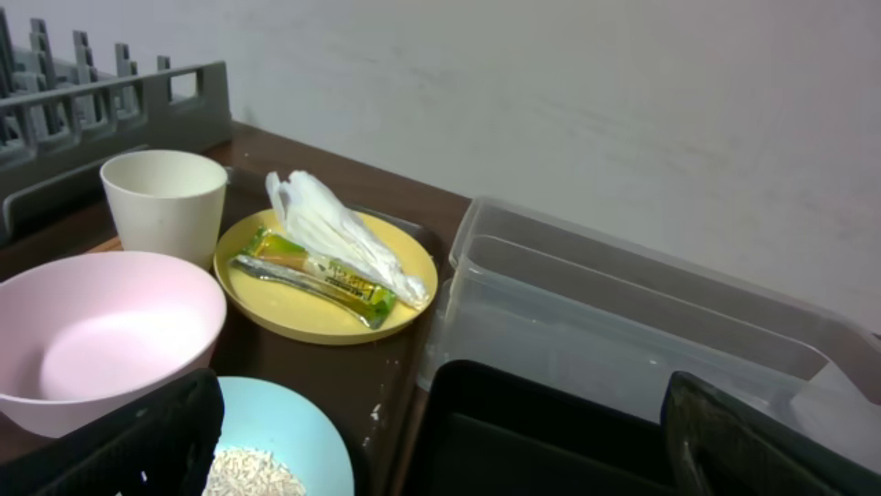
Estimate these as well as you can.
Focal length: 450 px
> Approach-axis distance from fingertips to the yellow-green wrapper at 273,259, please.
257 millimetres
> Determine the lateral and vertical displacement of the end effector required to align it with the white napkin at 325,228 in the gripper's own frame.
105 millimetres left and 86 millimetres down
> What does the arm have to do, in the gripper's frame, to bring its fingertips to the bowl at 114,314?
211 millimetres left, 90 millimetres down and 171 millimetres forward
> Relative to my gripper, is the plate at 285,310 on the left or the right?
Left
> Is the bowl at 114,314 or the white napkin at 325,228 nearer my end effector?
The bowl
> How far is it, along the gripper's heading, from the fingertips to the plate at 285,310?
220 millimetres
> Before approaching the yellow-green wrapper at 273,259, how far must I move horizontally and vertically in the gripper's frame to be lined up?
136 millimetres left and 92 millimetres down
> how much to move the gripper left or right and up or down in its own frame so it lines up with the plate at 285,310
118 millimetres left and 117 millimetres down
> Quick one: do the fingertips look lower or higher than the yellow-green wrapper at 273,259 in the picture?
Lower
